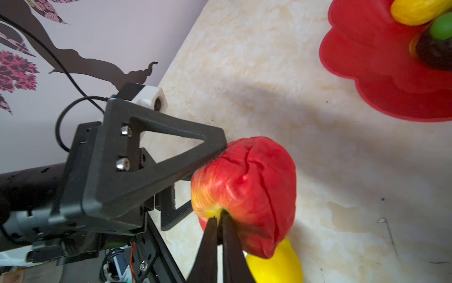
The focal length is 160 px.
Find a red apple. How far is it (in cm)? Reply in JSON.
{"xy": [247, 183], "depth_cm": 8.6}
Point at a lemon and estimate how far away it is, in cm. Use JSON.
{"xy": [278, 269], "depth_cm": 15.6}
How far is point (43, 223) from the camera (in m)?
0.11
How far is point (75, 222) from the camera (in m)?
0.08
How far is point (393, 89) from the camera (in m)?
0.19
